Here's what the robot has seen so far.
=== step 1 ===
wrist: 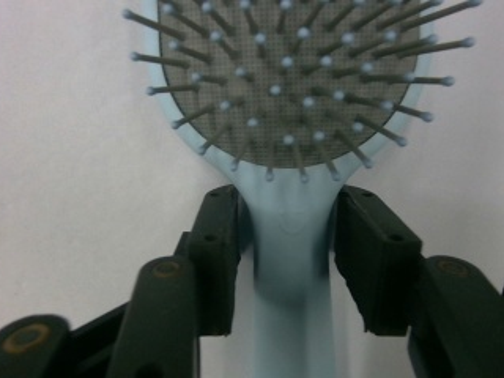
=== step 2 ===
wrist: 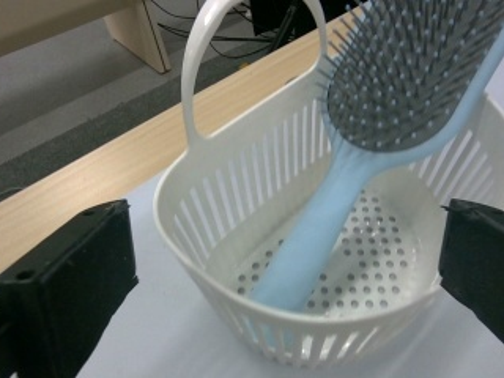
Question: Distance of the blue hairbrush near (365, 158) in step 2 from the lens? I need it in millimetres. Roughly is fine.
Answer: 164 millimetres

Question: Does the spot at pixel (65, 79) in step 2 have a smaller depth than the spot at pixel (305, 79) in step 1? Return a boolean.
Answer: false

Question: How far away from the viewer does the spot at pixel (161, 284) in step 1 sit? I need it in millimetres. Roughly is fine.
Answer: 61 millimetres

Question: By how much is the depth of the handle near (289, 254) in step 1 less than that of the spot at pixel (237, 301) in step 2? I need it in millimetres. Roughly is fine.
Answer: 20 millimetres

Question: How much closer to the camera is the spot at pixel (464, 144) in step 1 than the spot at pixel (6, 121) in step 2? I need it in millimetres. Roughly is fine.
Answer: 1447 millimetres

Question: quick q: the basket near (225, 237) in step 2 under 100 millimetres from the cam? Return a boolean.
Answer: false

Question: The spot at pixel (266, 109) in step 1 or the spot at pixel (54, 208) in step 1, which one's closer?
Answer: the spot at pixel (266, 109) in step 1

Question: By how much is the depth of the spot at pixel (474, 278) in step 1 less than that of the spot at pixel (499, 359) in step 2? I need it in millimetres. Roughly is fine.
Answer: 121 millimetres

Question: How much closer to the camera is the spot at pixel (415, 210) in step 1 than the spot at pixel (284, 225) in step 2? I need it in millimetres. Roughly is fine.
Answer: 129 millimetres

